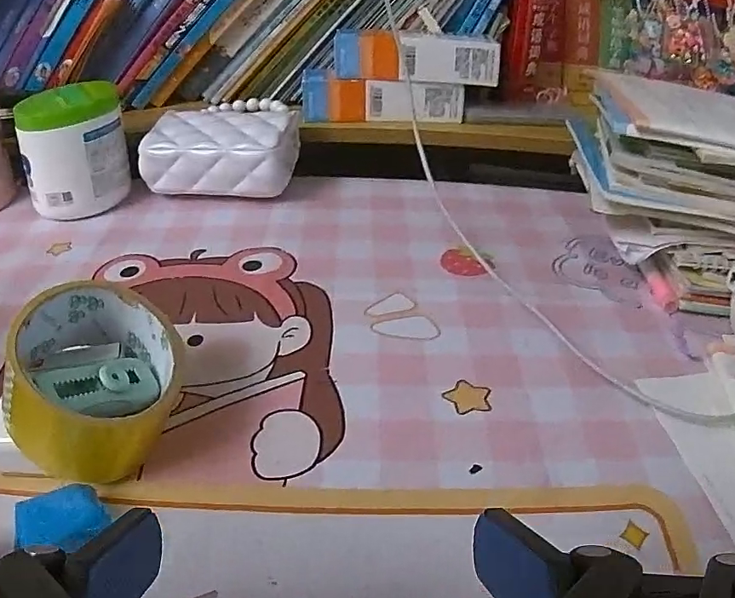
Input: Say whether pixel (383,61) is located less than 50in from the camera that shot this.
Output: Yes.
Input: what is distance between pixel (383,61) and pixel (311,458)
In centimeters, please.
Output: About 38.0cm.
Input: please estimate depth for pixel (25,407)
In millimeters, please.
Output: About 233mm.
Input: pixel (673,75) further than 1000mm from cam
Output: No.
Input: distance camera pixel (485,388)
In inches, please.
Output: About 13.0in.
